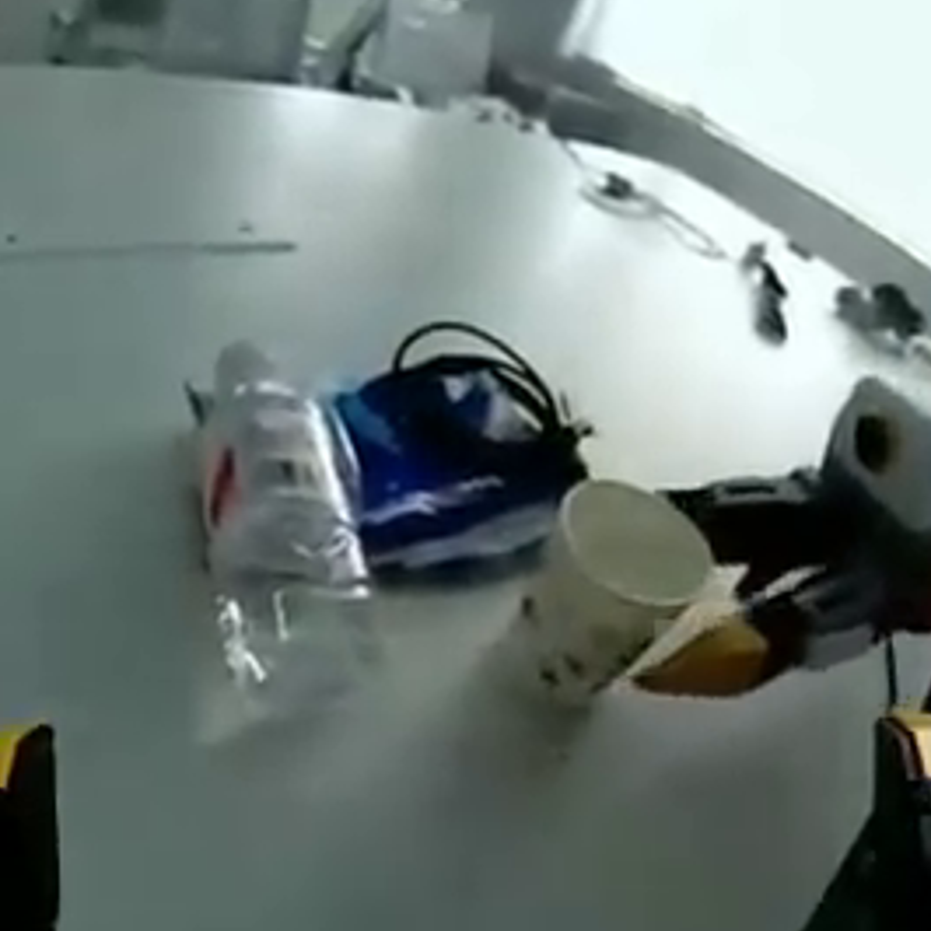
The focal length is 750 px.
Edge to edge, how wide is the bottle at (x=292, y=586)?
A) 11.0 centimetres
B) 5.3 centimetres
B)
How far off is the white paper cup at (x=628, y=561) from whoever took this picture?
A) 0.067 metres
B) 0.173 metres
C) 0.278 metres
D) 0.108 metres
C)
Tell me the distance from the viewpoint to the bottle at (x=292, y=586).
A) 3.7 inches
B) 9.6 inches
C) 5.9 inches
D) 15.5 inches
B)
